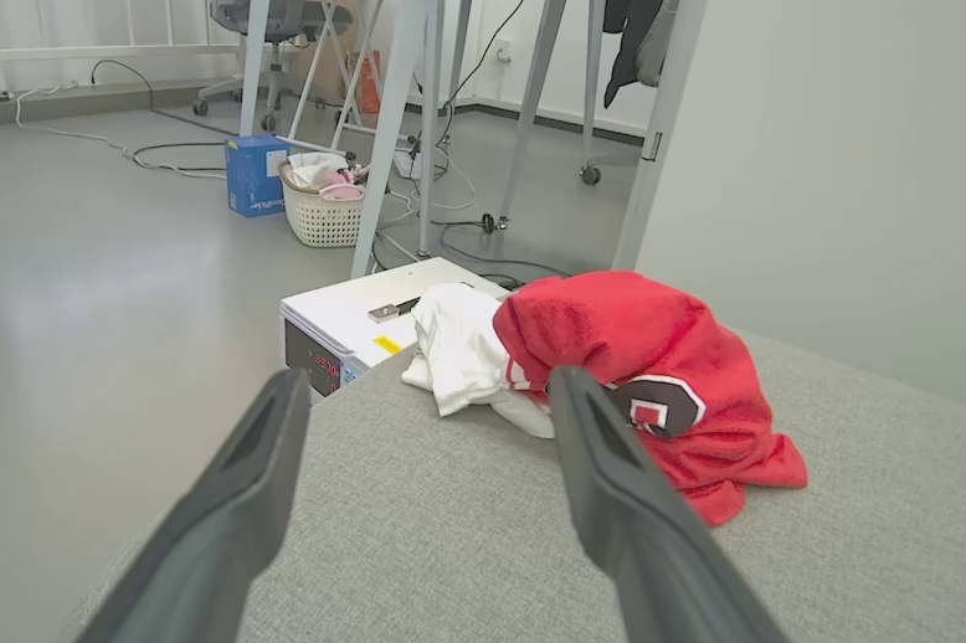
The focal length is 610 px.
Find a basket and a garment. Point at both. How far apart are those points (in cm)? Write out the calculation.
Basket: at (324, 220), depth ≈ 147.9 cm
Garment: at (606, 322), depth ≈ 27.9 cm
Difference in the image plane ≈ 41.2 cm
Depth difference = 147.9 − 27.9 = 120.0 cm
Total distance = √(difference in the image plane² + depth difference²) = √(41.2² + 120.0²) = 126.9 cm
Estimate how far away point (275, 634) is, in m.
0.26
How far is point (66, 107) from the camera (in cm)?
262.5
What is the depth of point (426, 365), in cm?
41.0
